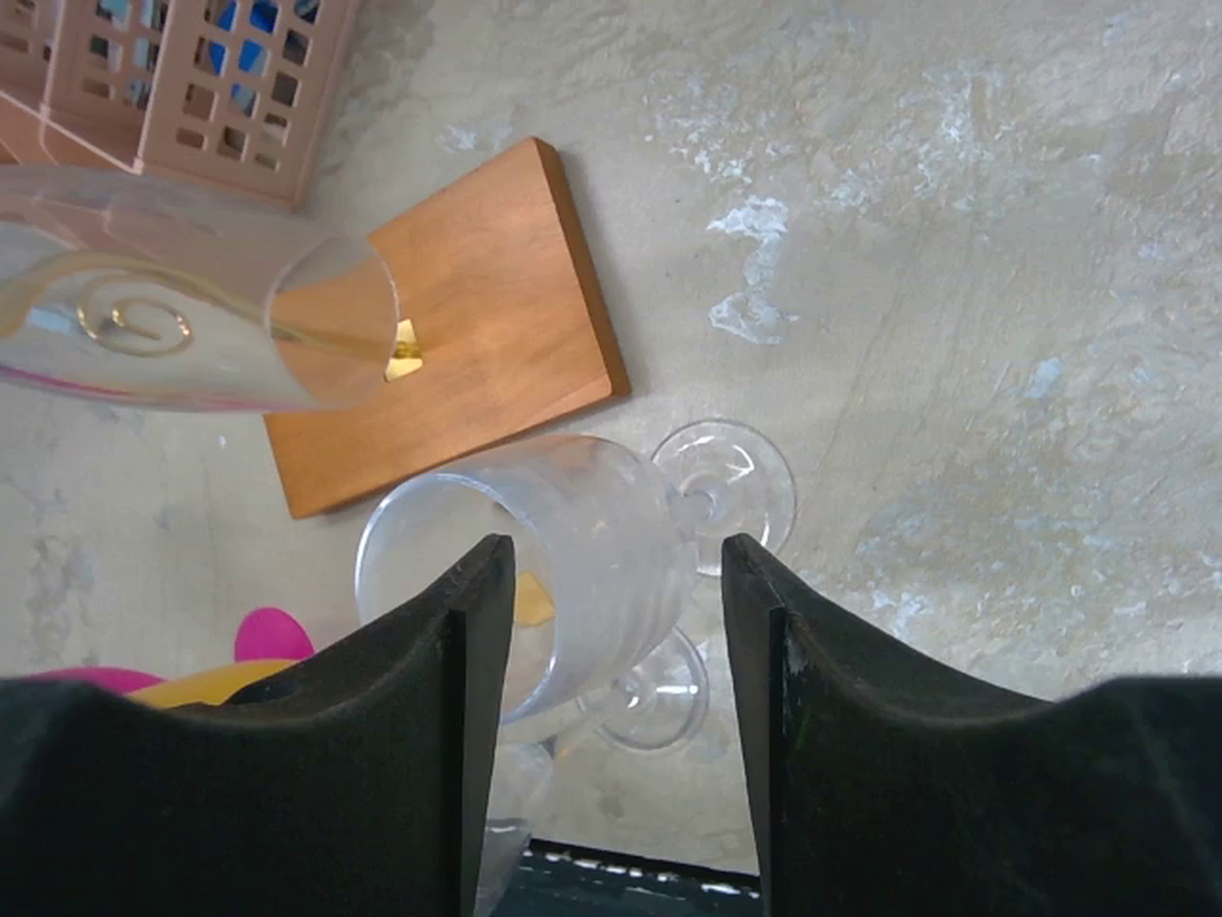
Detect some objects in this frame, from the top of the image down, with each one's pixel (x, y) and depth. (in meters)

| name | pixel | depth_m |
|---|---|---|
| pink plastic basket | [235, 94] | 0.362 |
| wooden cutting board | [493, 274] | 0.340 |
| pink plastic object | [266, 633] | 0.460 |

